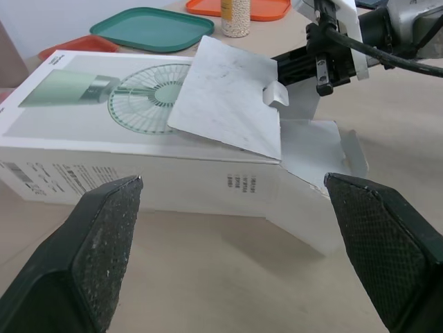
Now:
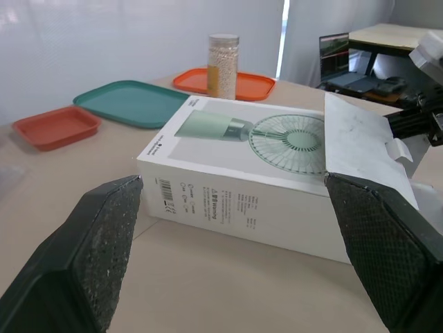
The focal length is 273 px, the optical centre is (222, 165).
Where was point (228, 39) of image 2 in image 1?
out of view
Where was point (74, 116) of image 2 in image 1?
[93, 44]
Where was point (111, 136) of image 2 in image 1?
hidden
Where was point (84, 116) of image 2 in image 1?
[102, 43]
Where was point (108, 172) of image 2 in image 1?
hidden
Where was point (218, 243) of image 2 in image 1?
hidden
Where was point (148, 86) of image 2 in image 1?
[161, 11]
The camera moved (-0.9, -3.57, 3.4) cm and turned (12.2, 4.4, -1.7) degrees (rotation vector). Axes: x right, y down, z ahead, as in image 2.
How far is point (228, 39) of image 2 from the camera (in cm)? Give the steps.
Same point in image 1: out of view, so can't triangulate
Estimated depth ≈ 48.5 cm
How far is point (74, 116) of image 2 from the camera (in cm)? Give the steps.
Same point in image 1: (93, 44)
Lens distortion: small
Corrected for the turn = (93, 44) rotated by (-12.2, -4.4, 1.7) degrees = (79, 101)
Disparity in y = 101 − 116 = -15 px
Pixels from centre = 101 − 165 = -64 px
Depth = (focal length × move down − pixels from centre × move ahead) ÷ disparity = (273 × (-3.57) − (-64) × 3.4) ÷ (-15) = (-974.61 − (-217.6)) ÷ (-15) = -757.01 ÷ (-15) = 50.5 cm
